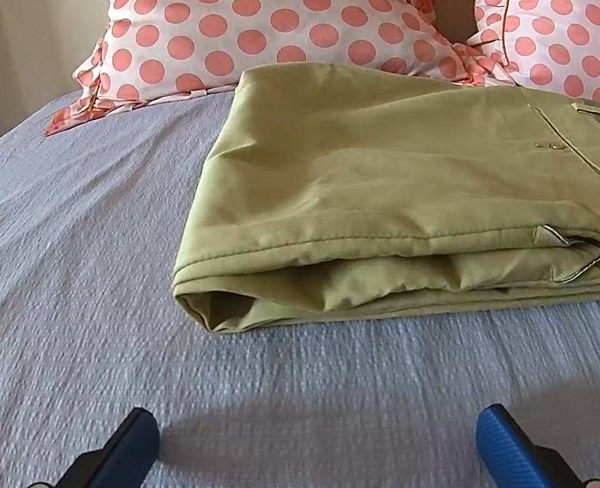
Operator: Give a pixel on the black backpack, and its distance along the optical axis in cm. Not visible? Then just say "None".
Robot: None
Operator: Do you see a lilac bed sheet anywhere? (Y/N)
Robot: Y
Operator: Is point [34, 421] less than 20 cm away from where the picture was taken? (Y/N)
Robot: Y
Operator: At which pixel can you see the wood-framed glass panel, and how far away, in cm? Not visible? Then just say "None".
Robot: None
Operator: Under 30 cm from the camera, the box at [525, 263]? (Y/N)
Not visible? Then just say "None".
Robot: None
